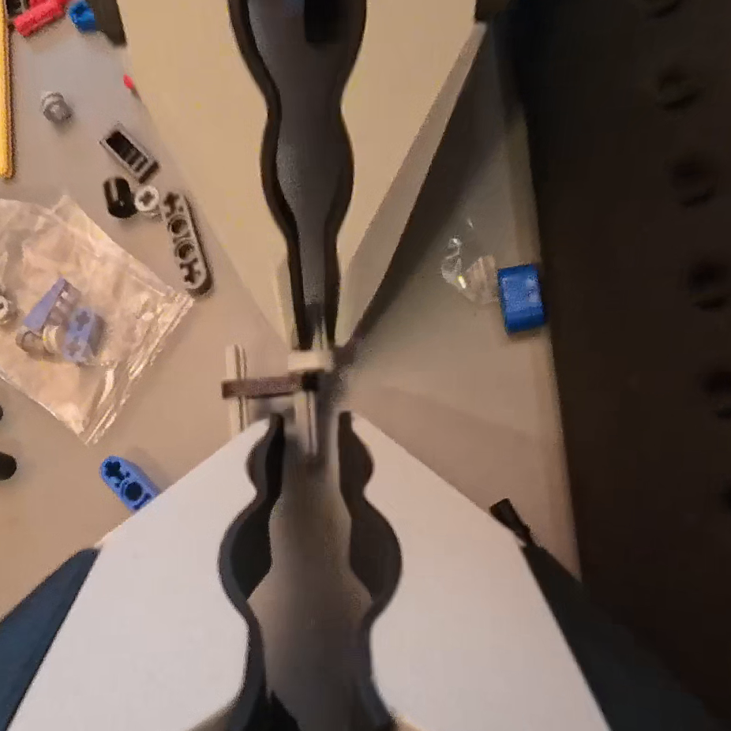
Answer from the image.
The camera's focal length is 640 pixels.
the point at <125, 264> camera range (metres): 0.17
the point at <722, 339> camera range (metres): 0.13
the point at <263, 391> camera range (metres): 0.15
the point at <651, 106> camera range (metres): 0.15
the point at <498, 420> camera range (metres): 0.15
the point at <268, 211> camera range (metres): 0.13
